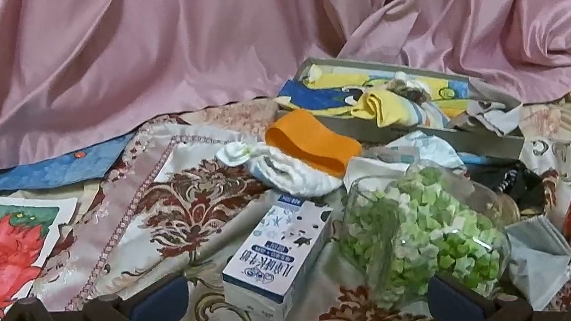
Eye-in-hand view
Measured across, the small milk carton near column 263, row 276 comes to 56 millimeters.
The camera is separated from the grey tray near column 478, row 142 by 462 millimeters.
The actual distance between the grey tray near column 478, row 142 and the small milk carton near column 263, row 276 is close to 348 millimeters.
The small milk carton near column 263, row 276 sits 273 millimeters from the camera.
